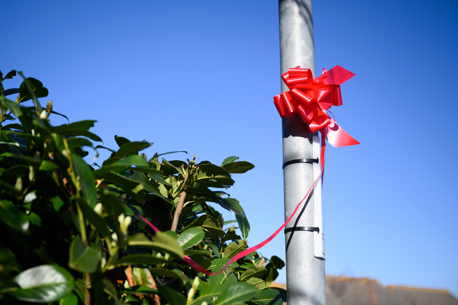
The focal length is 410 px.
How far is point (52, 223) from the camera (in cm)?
75.1
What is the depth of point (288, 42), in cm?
117.6
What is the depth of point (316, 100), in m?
1.138
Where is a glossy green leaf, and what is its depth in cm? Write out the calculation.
Pixel: (43, 284)
Endpoints: (9, 292), (74, 279)
Apparent span = √((74 − 9)² + (292 − 279)²) = 66 px
Actual span ≈ 10.1 cm
Depth = focal length × actual span ÷ apparent span = 410 × 10.1 ÷ 66 = 62.7 cm
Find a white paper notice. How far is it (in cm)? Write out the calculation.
Pixel: (317, 202)
Endpoints: (315, 136), (319, 257)
Apparent span = √((319 − 315)² + (257 − 136)²) = 121 px
Actual span ≈ 30.9 cm
Depth = focal length × actual span ÷ apparent span = 410 × 30.9 ÷ 121 = 104.7 cm
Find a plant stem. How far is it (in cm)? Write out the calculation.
Pixel: (180, 202)
Endpoints: (173, 231), (188, 166)
Apparent span = √((188 − 173)² + (231 − 166)²) = 67 px
Actual span ≈ 16.7 cm
Depth = focal length × actual span ÷ apparent span = 410 × 16.7 ÷ 67 = 102.2 cm
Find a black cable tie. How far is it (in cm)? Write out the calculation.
Pixel: (300, 161)
Endpoints: (283, 163), (318, 159)
Apparent span = √((318 − 283)² + (163 − 159)²) = 35 px
Actual span ≈ 9.3 cm
Depth = focal length × actual span ÷ apparent span = 410 × 9.3 ÷ 35 = 108.9 cm
